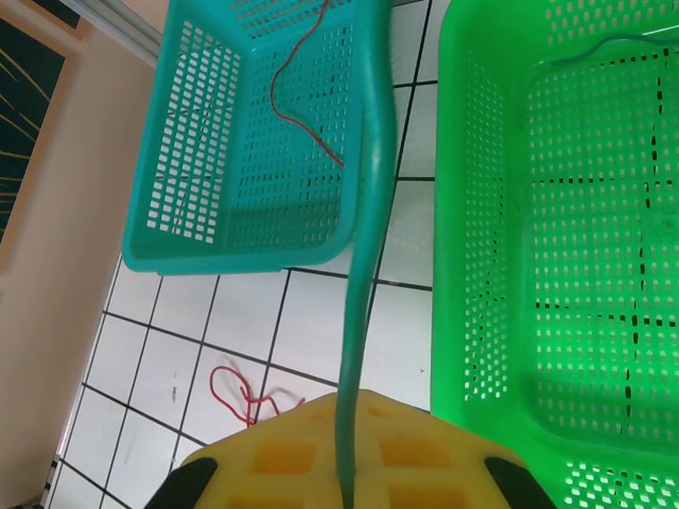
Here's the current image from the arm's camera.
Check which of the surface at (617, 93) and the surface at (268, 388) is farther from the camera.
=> the surface at (268, 388)
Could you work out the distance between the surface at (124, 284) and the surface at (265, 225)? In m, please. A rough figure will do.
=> ~0.25 metres
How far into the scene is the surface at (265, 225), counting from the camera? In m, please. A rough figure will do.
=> ~0.46 metres
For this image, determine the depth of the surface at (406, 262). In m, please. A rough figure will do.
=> ~0.38 metres
